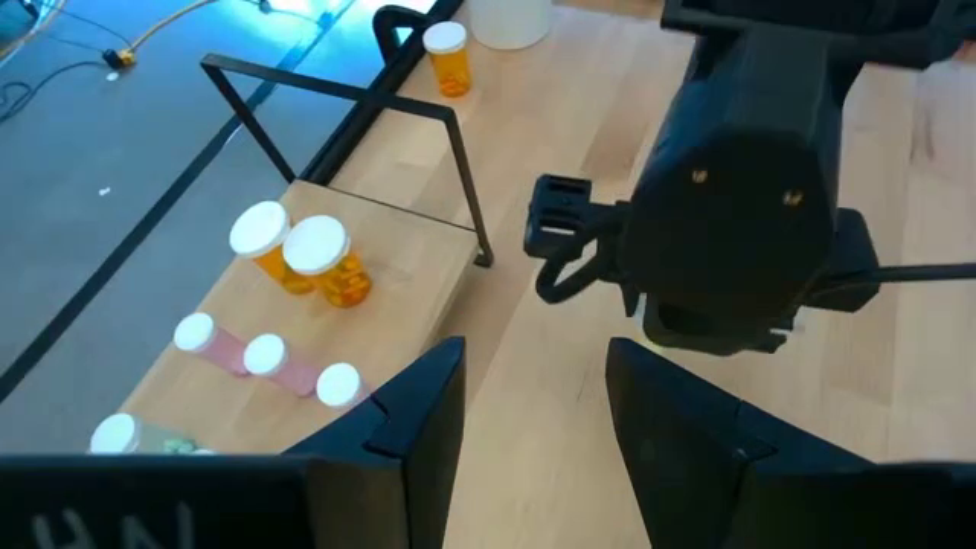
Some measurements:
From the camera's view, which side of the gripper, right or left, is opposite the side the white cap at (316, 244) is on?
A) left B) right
B) right
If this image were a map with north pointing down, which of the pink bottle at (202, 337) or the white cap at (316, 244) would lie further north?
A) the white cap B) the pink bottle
B) the pink bottle
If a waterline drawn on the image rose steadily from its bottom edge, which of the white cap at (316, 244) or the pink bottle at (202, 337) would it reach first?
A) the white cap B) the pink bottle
B) the pink bottle
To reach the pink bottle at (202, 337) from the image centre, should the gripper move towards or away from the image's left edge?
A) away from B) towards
B) towards
